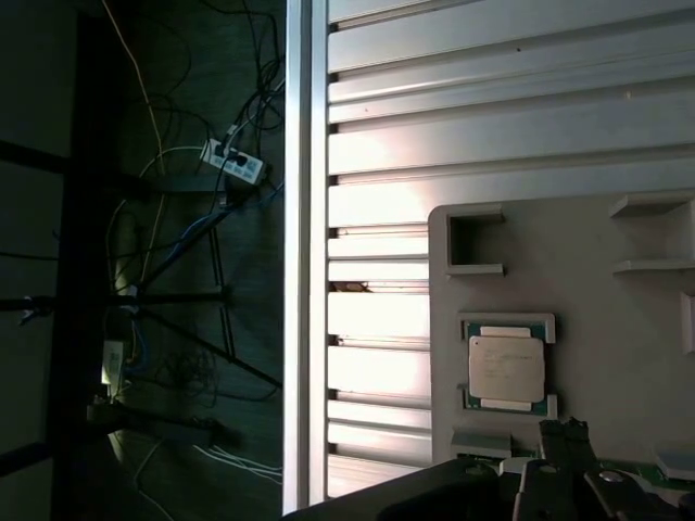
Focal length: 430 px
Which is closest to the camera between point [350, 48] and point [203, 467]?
Point [350, 48] is closer.
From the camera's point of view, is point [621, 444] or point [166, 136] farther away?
Point [166, 136] is further away.
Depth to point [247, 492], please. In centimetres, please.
It's 130 cm away.
